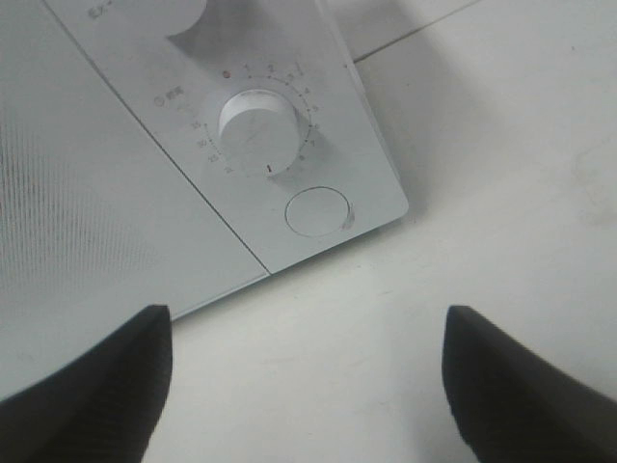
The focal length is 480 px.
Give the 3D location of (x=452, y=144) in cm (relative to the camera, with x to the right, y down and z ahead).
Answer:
(9.7, -4.6, 32.6)

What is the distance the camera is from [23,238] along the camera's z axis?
259mm

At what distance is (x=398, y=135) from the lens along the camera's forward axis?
361mm

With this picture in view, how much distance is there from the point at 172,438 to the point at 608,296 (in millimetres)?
226

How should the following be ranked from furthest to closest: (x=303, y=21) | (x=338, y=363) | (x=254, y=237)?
(x=254, y=237), (x=338, y=363), (x=303, y=21)

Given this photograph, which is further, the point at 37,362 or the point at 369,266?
the point at 37,362

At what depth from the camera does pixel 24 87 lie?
20.8 cm

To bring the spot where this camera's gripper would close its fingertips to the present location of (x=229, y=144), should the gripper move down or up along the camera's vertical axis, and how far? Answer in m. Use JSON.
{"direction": "up", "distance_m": 0.062}

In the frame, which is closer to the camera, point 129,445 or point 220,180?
point 129,445

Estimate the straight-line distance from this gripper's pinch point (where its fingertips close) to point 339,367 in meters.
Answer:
0.132

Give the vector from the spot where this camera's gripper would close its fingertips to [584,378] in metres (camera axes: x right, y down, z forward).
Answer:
(0.106, 0.033, 0.067)

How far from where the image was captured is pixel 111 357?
8.9 centimetres

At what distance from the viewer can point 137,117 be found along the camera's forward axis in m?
0.220

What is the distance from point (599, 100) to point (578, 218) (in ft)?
0.322

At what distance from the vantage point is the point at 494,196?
0.276 meters

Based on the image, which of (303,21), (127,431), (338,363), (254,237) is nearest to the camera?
(127,431)

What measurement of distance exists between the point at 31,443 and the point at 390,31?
19.62 inches

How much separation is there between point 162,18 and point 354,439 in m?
0.190

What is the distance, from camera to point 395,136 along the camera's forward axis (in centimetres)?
36.3

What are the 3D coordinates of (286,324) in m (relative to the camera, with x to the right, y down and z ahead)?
(-0.013, 0.065, 0.280)

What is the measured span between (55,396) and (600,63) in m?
0.360

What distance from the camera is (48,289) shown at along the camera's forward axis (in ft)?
0.931

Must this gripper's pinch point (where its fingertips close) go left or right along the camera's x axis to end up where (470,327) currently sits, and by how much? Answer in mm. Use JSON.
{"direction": "right", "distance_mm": 35}

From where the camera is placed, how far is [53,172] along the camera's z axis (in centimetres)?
23.6

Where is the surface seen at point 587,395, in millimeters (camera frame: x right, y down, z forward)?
(46, 30, 81)
